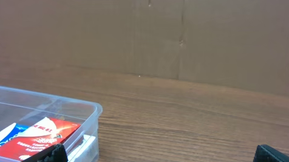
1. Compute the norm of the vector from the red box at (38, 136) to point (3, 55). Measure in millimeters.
745 mm
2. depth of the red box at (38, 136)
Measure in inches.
10.9 in
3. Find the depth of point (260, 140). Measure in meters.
0.372 m
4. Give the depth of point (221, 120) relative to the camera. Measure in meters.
0.436 m
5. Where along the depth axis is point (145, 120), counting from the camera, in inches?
17.2 in
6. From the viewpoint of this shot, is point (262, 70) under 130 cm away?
yes
